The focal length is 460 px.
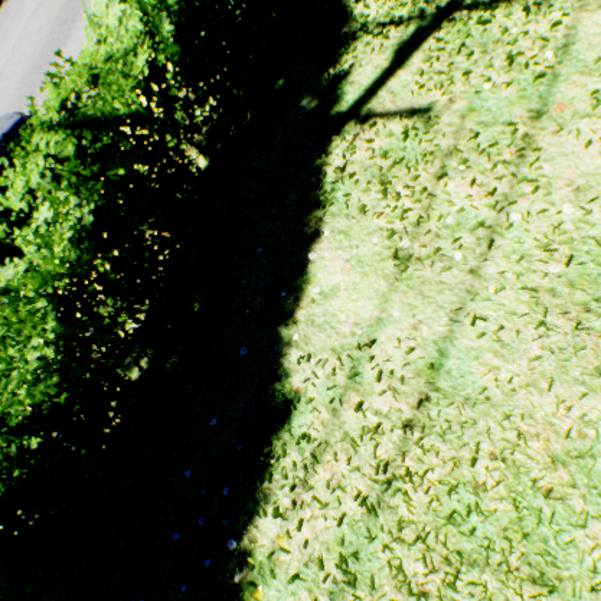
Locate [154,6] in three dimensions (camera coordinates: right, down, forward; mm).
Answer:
(-1493, -3015, 4954)

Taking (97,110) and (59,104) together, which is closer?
(97,110)

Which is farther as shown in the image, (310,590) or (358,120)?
(358,120)

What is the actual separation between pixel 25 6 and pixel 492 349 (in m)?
17.2

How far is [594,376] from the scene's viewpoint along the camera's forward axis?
3.34 meters

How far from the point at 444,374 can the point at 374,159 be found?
2.64 metres

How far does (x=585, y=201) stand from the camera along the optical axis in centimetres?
396

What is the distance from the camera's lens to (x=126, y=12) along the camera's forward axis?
208 inches

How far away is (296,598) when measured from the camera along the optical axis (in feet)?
11.7

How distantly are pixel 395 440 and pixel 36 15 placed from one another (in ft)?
51.4

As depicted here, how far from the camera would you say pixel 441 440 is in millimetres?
3617

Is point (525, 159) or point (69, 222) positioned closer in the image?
point (69, 222)

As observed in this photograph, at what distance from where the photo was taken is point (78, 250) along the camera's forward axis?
396cm

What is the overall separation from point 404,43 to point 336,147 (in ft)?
5.28

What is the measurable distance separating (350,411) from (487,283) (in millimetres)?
1641

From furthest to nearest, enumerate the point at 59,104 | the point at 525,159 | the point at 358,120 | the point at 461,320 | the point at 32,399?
the point at 358,120, the point at 59,104, the point at 525,159, the point at 461,320, the point at 32,399

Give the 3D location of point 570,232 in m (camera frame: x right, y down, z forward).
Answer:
(2.22, -0.55, 3.82)

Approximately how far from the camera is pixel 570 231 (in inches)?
154

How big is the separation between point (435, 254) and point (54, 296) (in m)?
3.36

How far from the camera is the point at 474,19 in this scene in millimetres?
5498

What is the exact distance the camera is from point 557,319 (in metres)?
3.62

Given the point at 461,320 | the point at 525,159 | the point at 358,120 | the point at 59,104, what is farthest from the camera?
the point at 358,120

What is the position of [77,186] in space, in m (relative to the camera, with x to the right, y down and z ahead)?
(-1.95, -0.99, 4.12)
